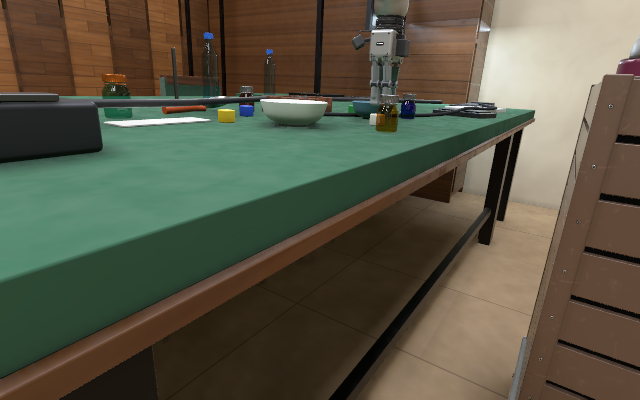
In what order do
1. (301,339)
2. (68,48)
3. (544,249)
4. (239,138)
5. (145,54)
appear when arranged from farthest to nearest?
1. (145,54)
2. (68,48)
3. (544,249)
4. (301,339)
5. (239,138)

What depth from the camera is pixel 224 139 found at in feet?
1.887

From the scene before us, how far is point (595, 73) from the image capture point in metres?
2.447

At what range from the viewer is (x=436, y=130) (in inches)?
33.33

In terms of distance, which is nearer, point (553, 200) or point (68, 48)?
point (553, 200)

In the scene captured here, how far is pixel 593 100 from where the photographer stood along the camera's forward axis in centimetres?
61.1

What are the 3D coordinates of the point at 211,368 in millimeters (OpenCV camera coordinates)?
(-328, 509, 1089)

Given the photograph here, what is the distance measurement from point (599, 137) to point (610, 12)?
2.664 metres

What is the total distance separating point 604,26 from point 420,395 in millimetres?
2681

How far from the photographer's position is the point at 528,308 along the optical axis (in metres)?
1.469

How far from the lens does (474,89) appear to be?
2.718m

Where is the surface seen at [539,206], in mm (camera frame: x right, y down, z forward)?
(1716, 51, 2817)

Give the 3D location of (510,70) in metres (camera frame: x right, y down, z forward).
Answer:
(1.439, -0.978, 2.721)

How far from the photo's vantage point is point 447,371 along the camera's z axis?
1119 mm

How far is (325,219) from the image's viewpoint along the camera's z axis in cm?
38.8

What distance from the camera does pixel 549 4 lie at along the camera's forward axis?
8.210 ft

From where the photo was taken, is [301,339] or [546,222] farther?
[546,222]

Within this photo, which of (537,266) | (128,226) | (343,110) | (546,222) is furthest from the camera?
(546,222)

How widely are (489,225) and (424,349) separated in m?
1.076

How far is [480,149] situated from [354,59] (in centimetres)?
223.5

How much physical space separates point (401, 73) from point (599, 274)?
2.522 meters

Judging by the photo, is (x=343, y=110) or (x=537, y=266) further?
(x=537, y=266)

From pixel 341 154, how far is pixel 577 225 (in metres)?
0.344
